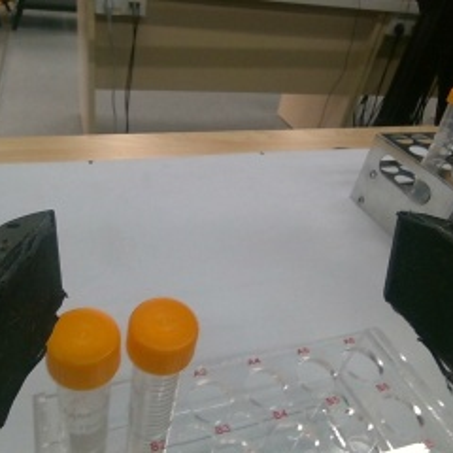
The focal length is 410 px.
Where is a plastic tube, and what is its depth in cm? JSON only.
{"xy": [163, 323], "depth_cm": 11.8}
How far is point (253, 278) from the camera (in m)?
0.316
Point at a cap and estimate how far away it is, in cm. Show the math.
Position in the image: (82, 357)
Edge pixels: (83, 308), (83, 389)
Size in pixels = 389 − 308 = 81 px
Actual size ≈ 2.2 cm
Distance = focal length × actual size / size in pixels = 410 × 2.2 / 81 = 11.1 cm
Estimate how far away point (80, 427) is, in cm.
12.6
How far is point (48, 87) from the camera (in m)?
2.443
